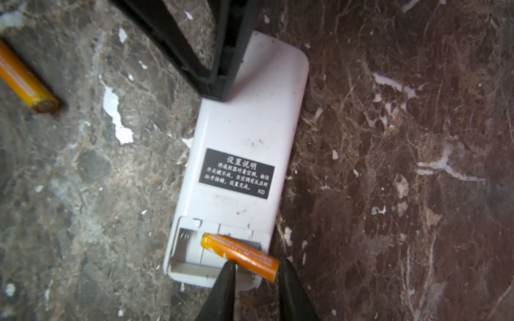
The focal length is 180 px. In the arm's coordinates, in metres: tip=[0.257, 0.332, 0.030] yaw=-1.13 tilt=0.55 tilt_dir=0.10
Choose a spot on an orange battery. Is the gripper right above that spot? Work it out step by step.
Orange battery: at (259, 263)
Going straight down, the gripper lands at: (252, 269)
Offset right in the picture ≈ 0.002 m
Offset up in the picture ≈ 0.005 m
Picture right, in the arm's axes = (cos(yaw), sin(yaw)) = (cos(-1.13), sin(-1.13)) = (0.427, -0.904)
Picture up, in the arm's axes = (-sin(yaw), cos(yaw)) = (0.904, 0.427)
Move = offset right * picture right + offset up * picture up = 0.002 * (0.427, -0.904) + 0.005 * (0.904, 0.427) = (0.005, 0.000) m
New position = tip + move = (0.257, 0.332) + (0.005, 0.000) = (0.262, 0.332) m
Distance to move = sqrt(0.005^2 + 0.000^2) = 0.005 m
Lined up (within 0.02 m)? 0.005 < 0.02, so yes
